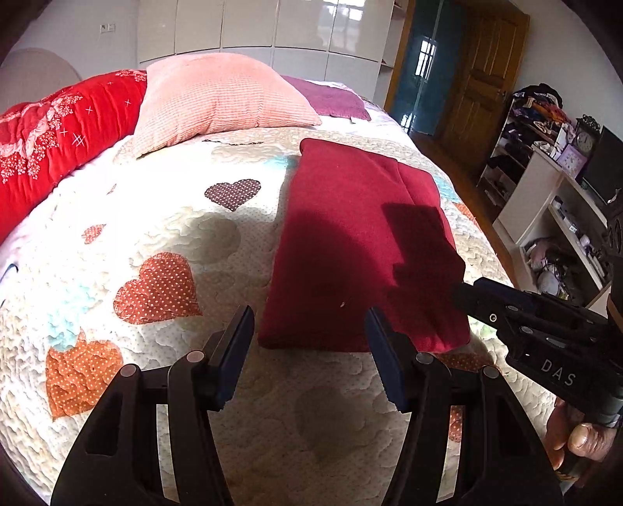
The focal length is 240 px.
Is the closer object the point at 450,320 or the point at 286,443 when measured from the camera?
the point at 286,443

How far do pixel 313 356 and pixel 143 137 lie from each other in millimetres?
453

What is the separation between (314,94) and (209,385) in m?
0.83

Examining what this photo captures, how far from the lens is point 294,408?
5.80 inches

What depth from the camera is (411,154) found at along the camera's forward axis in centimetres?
49.6

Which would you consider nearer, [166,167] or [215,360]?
[215,360]

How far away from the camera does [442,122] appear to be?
2.38 meters

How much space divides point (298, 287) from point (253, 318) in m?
0.06

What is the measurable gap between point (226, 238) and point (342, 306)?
0.15 metres

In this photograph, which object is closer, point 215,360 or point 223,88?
point 215,360

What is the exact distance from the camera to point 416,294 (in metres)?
0.17

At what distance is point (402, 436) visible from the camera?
135 mm

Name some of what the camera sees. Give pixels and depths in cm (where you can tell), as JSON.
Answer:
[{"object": "cream quilt", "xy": [164, 218], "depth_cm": 26.3}, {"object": "peach ribbed pillow", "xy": [218, 97], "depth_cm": 36.9}, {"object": "red embroidered bolster", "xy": [58, 129]}, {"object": "wooden door", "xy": [483, 74]}]

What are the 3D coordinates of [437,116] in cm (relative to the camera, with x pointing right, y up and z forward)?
(172.2, 184.8, 246.2)

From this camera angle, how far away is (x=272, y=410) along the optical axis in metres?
0.14

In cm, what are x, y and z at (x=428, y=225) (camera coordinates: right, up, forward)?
(11.4, 2.8, 20.8)

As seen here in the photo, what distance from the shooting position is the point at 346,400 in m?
0.16

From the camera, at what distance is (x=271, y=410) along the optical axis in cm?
14.5
